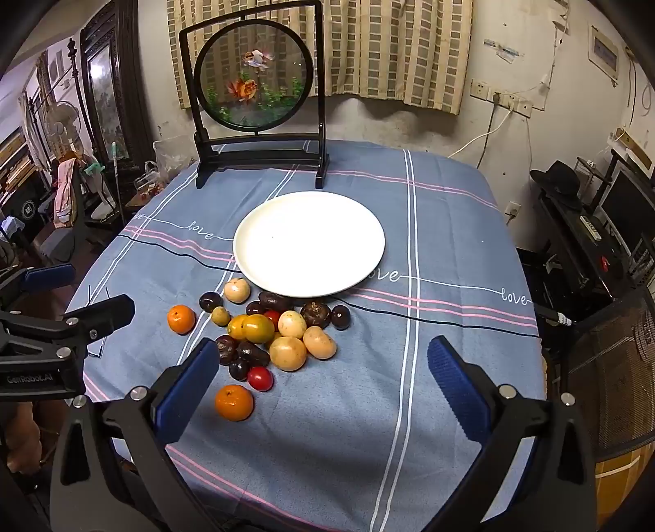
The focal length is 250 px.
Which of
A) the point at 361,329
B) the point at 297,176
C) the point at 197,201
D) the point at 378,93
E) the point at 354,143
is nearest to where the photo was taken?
the point at 361,329

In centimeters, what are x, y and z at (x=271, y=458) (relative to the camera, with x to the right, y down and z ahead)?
(-6.1, 22.0, 22.3)

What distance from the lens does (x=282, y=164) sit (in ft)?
2.04

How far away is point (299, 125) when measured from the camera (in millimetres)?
1153

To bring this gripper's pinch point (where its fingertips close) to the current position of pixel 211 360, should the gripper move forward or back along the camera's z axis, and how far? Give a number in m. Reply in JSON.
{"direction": "back", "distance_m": 0.030}

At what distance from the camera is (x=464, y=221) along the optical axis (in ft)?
1.54

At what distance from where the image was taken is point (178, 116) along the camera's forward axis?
1.18 m

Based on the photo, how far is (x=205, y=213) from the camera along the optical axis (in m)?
0.53

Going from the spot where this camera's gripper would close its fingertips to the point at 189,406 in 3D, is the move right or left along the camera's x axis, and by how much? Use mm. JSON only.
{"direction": "left", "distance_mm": 53}

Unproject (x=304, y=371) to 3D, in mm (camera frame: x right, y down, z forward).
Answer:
(-25, 133, 301)

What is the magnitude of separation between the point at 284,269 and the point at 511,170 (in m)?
1.30

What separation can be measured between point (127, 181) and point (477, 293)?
2.03 metres

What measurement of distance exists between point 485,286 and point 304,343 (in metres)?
0.31

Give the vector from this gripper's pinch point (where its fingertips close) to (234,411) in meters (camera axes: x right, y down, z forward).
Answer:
(-0.103, 0.126, 0.108)

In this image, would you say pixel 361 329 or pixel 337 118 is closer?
pixel 361 329

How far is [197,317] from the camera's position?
355mm

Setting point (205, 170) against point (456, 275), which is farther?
point (205, 170)

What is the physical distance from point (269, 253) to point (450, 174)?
516mm

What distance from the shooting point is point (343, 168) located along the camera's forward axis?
623 millimetres

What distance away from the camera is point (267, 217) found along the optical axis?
1.579ft

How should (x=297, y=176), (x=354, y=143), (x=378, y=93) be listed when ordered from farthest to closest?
(x=378, y=93)
(x=354, y=143)
(x=297, y=176)

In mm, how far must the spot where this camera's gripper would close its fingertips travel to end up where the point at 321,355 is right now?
183

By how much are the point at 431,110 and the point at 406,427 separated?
47.77 inches

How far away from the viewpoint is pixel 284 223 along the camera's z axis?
1.581 feet

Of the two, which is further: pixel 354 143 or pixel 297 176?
pixel 354 143

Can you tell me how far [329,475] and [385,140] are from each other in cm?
129.2

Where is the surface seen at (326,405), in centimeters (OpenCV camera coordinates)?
(0.2, 16.6, 27.0)
